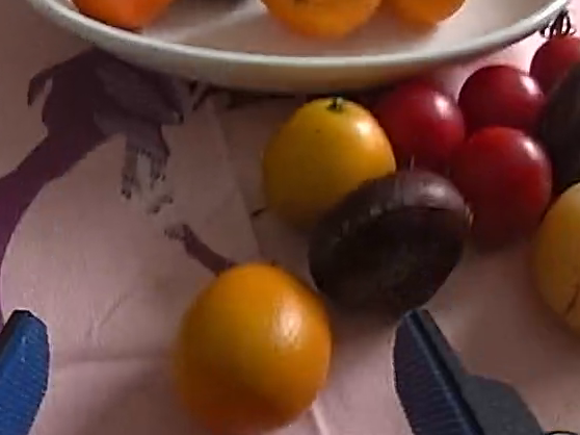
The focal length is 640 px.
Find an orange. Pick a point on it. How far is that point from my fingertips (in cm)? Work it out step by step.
Where the fingertips would meet: pixel (218, 329), depth ≈ 13.1 cm
Orange: pixel (251, 347), depth ≈ 13.0 cm
Ahead = object depth - fingertip depth = 13.0 - 13.1 = -0.1 cm
Right of the fingertips ≈ 0.7 cm
Down from the fingertips ≈ 0.4 cm
Straight-line distance = √(ahead² + right² + down²) = √((-0.1)² + 0.7² + 0.4²) = 0.8 cm
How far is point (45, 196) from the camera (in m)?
0.200
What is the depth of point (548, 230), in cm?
15.3
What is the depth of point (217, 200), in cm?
19.4
